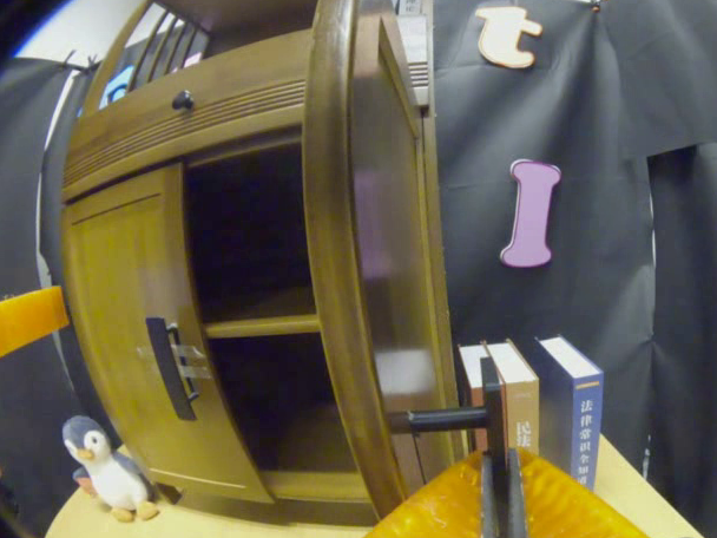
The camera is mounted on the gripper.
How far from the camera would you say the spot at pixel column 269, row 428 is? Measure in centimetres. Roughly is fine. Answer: 75
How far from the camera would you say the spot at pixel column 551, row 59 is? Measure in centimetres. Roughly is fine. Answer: 88
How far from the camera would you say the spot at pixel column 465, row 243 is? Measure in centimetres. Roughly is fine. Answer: 99
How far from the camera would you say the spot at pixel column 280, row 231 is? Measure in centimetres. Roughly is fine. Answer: 73
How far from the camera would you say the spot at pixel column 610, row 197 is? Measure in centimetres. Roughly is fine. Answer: 89
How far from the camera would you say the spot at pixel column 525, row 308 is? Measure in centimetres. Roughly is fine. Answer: 99
